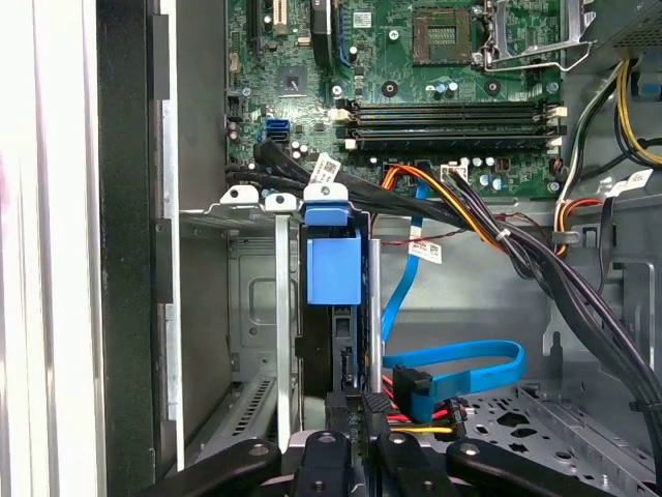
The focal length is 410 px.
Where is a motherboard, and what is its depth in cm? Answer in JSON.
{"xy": [370, 83], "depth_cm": 30.2}
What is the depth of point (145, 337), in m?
0.149
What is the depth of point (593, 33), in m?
0.270
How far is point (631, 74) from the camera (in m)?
0.303
